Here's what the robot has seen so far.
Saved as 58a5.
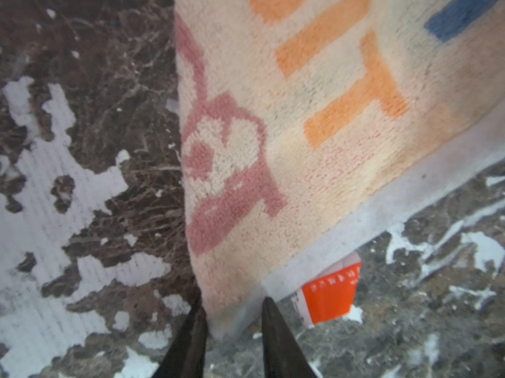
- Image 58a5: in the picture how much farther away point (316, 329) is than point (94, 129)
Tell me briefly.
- 0.029m farther.
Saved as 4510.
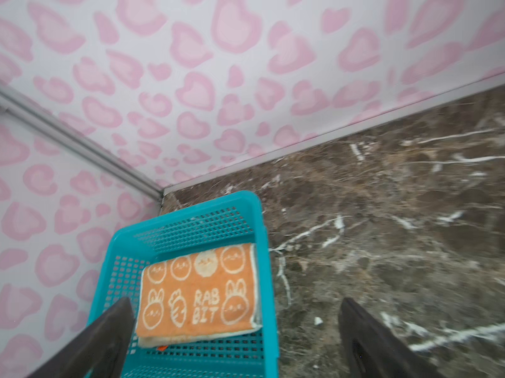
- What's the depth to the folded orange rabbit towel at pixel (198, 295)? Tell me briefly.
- The camera is 0.370m from the folded orange rabbit towel at pixel (198, 295).
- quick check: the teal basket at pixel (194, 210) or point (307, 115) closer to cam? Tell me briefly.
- The teal basket at pixel (194, 210) is closest.
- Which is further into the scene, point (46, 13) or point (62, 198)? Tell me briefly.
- Point (62, 198), I'd say.
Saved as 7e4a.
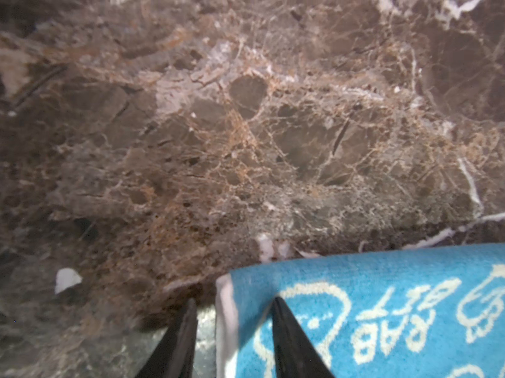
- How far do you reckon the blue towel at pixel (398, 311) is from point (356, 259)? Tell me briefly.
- My estimate is 0.041m.
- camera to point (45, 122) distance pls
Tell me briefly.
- The camera is 0.070m from point (45, 122).
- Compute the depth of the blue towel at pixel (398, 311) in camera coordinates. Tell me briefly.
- Close to 0.118m.
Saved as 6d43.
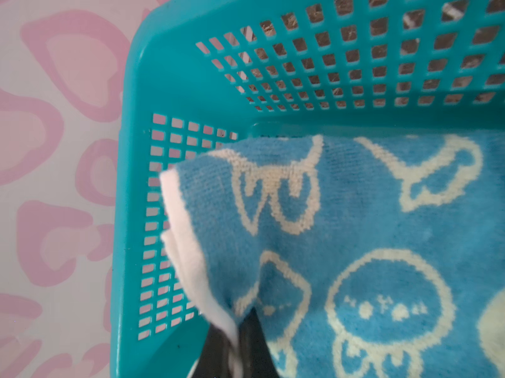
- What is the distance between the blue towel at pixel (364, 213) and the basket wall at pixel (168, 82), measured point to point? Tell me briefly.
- Estimated: 0.135m.
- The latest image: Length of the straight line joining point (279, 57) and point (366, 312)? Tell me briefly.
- The distance is about 0.123m.
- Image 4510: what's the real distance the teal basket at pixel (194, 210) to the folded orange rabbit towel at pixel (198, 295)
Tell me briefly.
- I get 0.142m.
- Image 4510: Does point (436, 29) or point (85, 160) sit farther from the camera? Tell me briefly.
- I'd go with point (85, 160).
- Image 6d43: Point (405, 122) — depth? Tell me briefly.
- The depth is 0.142m.
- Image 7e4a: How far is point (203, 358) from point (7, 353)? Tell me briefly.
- It's about 0.079m.
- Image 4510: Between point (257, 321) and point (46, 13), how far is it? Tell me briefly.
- That's roughly 0.493m.
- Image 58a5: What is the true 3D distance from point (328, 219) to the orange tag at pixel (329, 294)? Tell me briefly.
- That's roughly 0.031m.
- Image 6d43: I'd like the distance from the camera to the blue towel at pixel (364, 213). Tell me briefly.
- I'd say 0.091m.
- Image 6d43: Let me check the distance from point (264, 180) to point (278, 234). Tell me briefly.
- Roughly 0.022m.
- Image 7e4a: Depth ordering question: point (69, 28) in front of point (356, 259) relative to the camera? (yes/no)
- yes
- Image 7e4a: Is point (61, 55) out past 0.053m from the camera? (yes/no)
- yes
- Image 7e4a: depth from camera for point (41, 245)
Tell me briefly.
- Roughly 0.074m.
